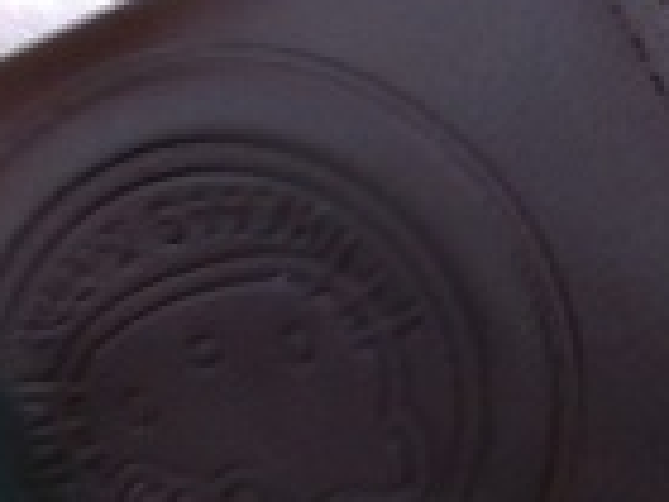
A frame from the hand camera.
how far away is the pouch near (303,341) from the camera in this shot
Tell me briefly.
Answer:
In camera coordinates, the pouch near (303,341) has a depth of 9.6 cm.
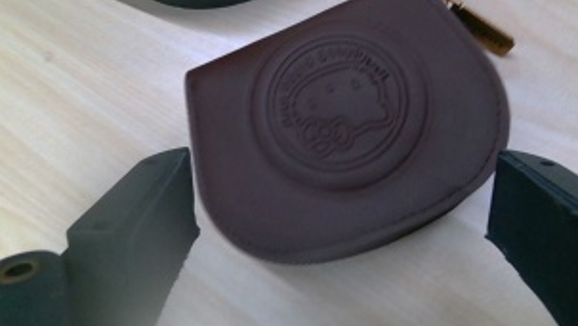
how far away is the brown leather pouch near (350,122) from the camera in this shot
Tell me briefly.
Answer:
In camera coordinates, the brown leather pouch near (350,122) has a depth of 13.7 cm.
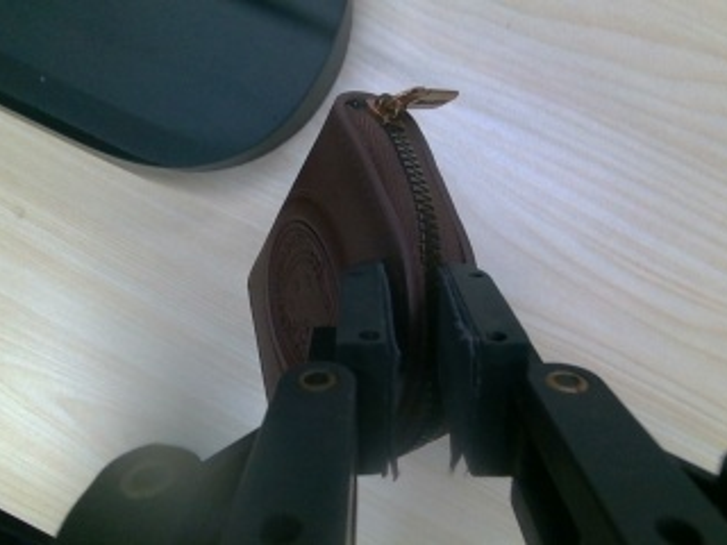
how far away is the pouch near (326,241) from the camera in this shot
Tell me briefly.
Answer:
In camera coordinates, the pouch near (326,241) has a depth of 14.8 cm.
